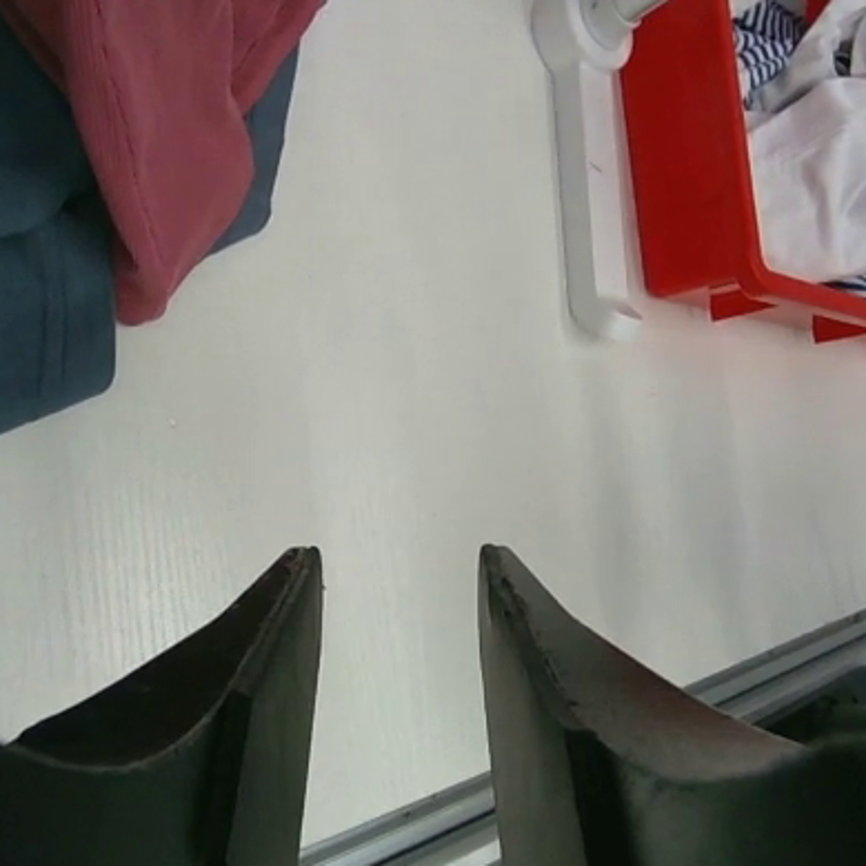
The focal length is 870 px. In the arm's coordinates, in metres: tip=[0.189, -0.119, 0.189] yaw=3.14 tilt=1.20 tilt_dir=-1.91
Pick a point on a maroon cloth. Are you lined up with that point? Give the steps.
Maroon cloth: pixel (165, 21)
Going straight down, the gripper lands at: (54, 593)
Error right in the image ~ -0.010 m (measured parallel to the ground, though from here the point appears right of the landing spot)
Error up in the image ~ 0.156 m
Image right, in the arm's axes = (cos(yaw), sin(yaw)) = (cos(3.14), sin(3.14)) = (-1.000, 0.002)
Image up, in the arm's axes = (-sin(yaw), cos(yaw)) = (-0.002, -1.000)
Move = error right * image right + error up * image up = -0.010 * (-1.000, 0.002) + 0.156 * (-0.002, -1.000) = (0.010, -0.156) m
Goal = tip + move = (0.189, -0.119) + (0.010, -0.156) = (0.199, -0.275) m
Distance to move = sqrt(0.010**2 + (-0.156)**2) = 0.156 m
Lined up (within 0.02 m)? 0.156 >= 0.02, so no
